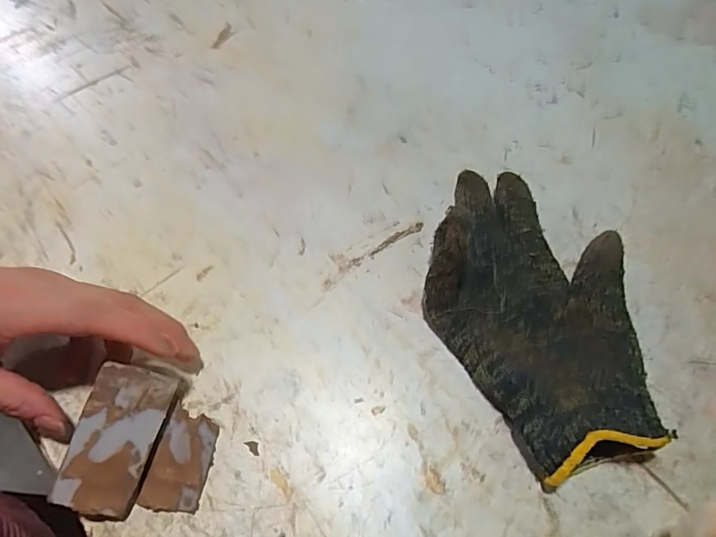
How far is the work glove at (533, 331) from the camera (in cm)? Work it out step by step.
Edge pixels: (470, 171), (588, 466)
True span ≈ 18.9 cm
Apparent span = √((588 - 470)² + (466 - 171)²) = 318 px
Focal length ≈ 470 px
Depth = focal length · true span / apparent span = 470 · 18.9 / 318 = 27.9 cm
